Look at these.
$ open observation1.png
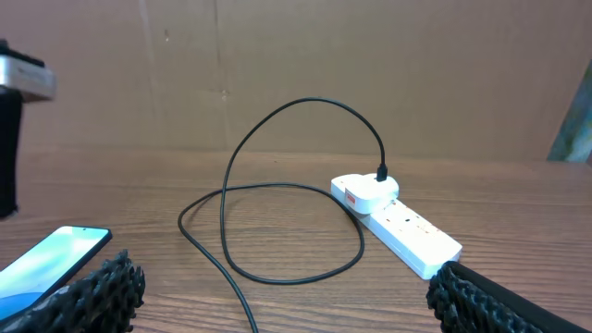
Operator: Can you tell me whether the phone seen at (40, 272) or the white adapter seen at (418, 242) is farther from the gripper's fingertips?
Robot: the phone
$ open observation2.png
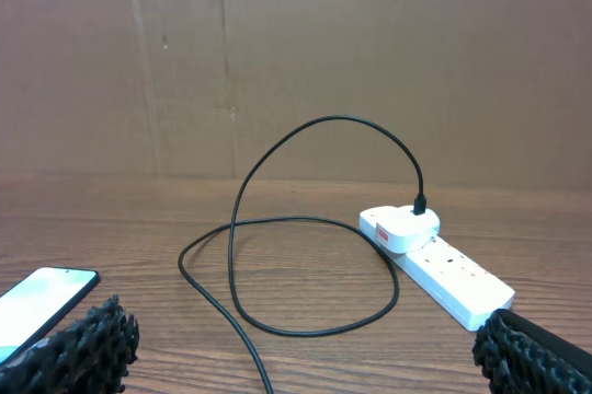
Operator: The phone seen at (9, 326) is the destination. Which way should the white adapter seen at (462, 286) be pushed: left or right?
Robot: left
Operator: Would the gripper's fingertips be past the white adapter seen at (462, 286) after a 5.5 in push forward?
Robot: no
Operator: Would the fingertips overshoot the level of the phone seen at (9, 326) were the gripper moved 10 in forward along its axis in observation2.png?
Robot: yes
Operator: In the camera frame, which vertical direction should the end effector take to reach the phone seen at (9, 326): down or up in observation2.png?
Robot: down
